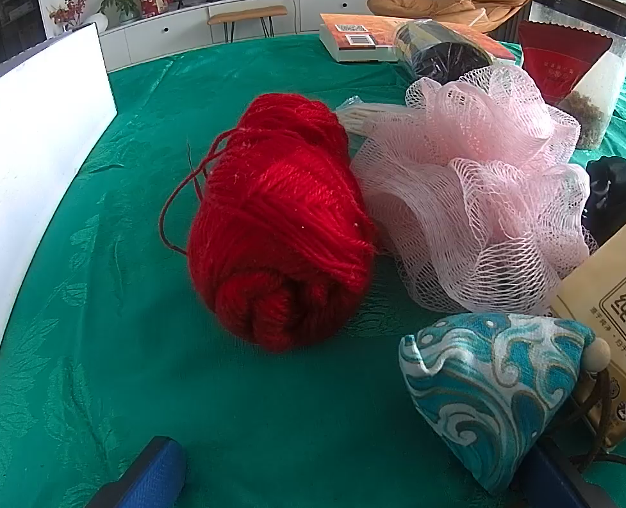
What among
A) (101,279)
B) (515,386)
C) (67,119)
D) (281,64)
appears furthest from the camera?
(281,64)

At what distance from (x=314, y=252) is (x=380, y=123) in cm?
7.5

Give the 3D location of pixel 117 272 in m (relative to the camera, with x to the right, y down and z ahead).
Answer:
(-0.092, 0.005, 0.170)

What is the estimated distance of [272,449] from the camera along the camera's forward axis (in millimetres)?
107

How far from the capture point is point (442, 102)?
126mm

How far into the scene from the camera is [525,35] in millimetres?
141

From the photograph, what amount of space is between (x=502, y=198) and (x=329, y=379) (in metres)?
0.079

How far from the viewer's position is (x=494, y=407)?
8.0 cm

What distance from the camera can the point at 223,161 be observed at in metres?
0.122

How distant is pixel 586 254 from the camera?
108 millimetres

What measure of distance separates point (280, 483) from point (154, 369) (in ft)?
0.206

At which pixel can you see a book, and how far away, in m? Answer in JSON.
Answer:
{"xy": [364, 39], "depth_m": 0.382}

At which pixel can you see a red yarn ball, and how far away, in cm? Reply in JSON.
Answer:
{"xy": [281, 228], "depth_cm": 10.3}

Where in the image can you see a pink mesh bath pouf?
(480,189)

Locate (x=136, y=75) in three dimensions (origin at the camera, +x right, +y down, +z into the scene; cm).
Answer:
(-23.0, -24.1, 44.1)

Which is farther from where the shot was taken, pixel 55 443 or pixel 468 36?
pixel 468 36

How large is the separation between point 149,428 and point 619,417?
0.493 feet

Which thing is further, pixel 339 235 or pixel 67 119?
pixel 67 119

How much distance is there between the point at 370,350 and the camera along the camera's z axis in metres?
0.131

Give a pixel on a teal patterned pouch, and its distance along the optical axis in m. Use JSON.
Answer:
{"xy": [493, 388], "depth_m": 0.081}

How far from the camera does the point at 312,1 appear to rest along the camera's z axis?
2.299 metres
